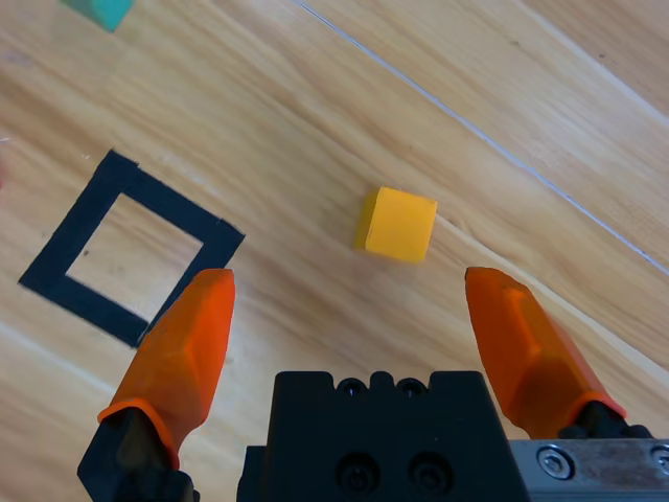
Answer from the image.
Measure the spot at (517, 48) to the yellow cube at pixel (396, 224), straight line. roughly 174 millimeters
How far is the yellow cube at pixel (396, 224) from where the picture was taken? roughly 248 millimeters
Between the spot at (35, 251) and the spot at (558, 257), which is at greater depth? the spot at (558, 257)
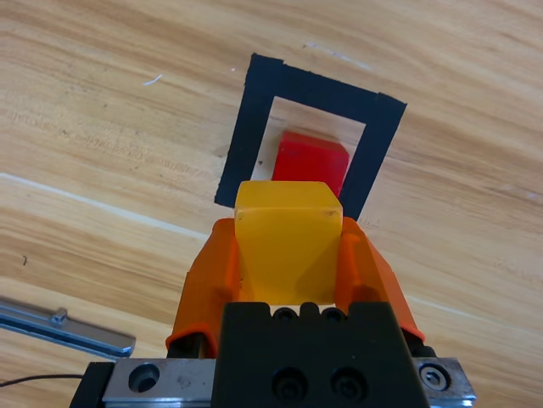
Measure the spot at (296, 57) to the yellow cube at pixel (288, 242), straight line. roughly 131 millimeters
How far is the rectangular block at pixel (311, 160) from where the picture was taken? roughly 192 millimeters
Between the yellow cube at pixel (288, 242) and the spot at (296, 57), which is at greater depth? the spot at (296, 57)
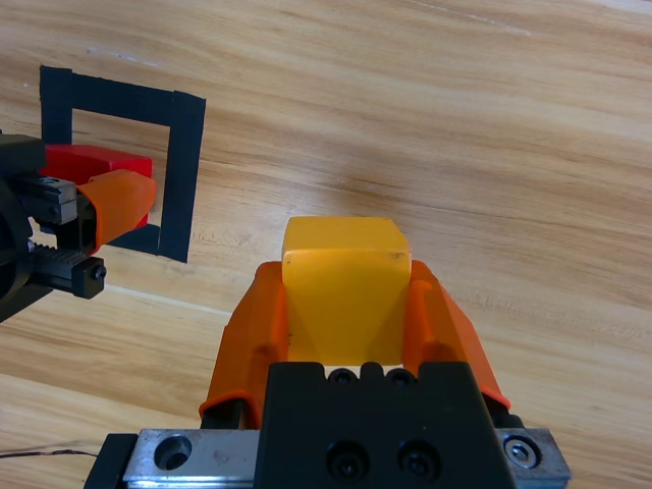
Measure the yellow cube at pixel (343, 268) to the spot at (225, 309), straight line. roughly 160 millimeters
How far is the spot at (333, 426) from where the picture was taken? roughly 71 millimeters
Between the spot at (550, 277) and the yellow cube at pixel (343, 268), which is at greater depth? the spot at (550, 277)
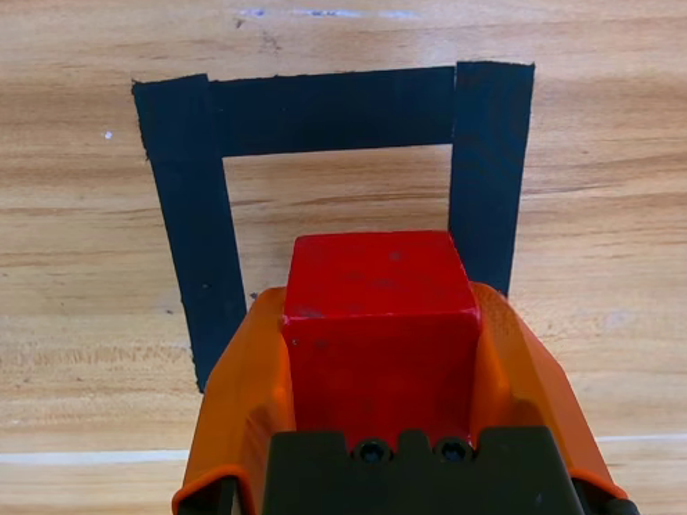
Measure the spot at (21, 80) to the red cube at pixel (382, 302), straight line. roughly 110 millimeters
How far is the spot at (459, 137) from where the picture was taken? roughly 146 millimeters
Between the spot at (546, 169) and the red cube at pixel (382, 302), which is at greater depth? the spot at (546, 169)
